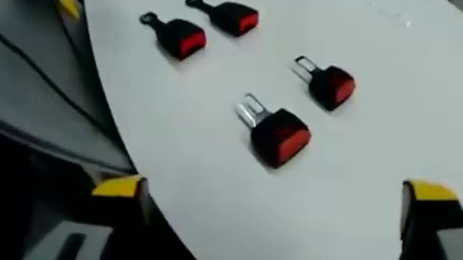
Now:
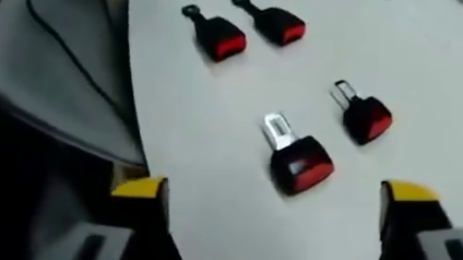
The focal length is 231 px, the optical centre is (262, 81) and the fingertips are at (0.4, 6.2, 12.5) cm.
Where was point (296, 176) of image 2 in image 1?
[278, 148]
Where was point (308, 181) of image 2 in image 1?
[290, 151]
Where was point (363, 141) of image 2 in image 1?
[331, 106]
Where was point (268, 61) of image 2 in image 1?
[228, 51]
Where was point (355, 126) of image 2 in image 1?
[321, 94]
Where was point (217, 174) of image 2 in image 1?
[202, 159]
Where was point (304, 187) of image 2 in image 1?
[286, 157]
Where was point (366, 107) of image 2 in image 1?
[328, 76]
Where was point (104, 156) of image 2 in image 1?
[85, 162]
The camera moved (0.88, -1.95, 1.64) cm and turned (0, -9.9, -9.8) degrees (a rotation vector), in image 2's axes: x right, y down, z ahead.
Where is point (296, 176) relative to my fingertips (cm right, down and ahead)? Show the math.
Same point in image 1: (278, 148)
Lens distortion: too large to triangulate
Estimated depth ≈ 19.6 cm
Right of the camera ≈ 3.1 cm
Down from the camera ≈ 8.7 cm
Offset = (right, down, depth) − fingertips = (3.1, 8.7, 19.6) − (0.4, 6.2, 12.5) = (2.7, 2.5, 7.1) cm
Between the fingers? no
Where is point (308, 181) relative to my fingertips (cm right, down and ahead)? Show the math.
Same point in image 1: (290, 151)
Lens distortion: too large to triangulate
Estimated depth ≈ 19.9 cm
Right of the camera ≈ 4.3 cm
Down from the camera ≈ 9.4 cm
Offset = (right, down, depth) − fingertips = (4.3, 9.4, 19.9) − (0.4, 6.2, 12.5) = (3.9, 3.2, 7.4) cm
Between the fingers? no
